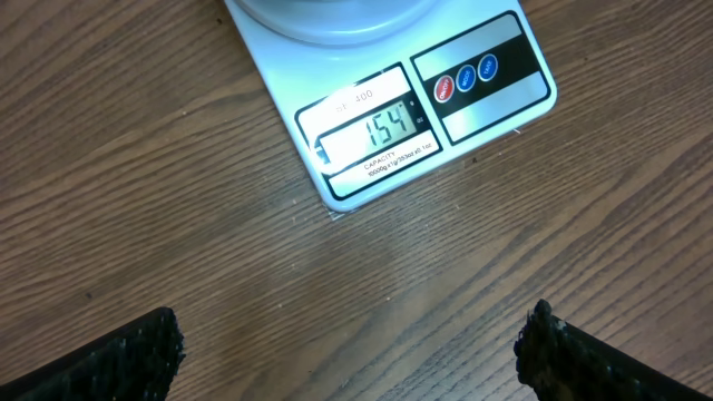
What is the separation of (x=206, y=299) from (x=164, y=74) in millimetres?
140

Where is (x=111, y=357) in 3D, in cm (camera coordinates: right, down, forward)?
(-4.9, 3.1, 7.1)

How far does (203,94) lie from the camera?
0.22 m

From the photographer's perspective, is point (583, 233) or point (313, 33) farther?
point (583, 233)

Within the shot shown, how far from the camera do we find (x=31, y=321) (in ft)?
0.68

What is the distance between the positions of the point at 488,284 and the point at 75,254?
0.24 m

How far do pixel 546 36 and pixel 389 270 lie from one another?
17.9 cm

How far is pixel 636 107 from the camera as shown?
0.742ft

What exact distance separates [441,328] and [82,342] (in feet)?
0.68

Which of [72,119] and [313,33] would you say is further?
[72,119]

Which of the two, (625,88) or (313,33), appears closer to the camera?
(313,33)

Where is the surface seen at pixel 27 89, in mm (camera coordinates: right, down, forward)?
(-203, -69, 220)

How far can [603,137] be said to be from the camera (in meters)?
0.22

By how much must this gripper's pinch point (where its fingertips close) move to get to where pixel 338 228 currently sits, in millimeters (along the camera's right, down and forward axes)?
(-11, -17, 121)

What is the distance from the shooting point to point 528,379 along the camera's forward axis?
0.10m

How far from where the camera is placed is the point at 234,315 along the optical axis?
0.690 feet

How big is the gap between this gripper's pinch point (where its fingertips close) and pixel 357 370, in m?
0.13

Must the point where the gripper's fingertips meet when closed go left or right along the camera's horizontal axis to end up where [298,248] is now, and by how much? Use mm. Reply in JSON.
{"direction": "left", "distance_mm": 35}

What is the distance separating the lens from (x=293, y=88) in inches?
7.98

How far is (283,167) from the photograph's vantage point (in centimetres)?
21.9

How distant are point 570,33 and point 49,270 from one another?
0.35 m

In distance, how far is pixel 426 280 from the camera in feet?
0.70

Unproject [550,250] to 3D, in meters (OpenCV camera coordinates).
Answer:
(0.117, 0.029, 0.218)

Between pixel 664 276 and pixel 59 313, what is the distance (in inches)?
14.20

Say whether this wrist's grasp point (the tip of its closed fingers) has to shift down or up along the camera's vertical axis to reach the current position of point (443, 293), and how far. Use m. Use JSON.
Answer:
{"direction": "down", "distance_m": 0.021}
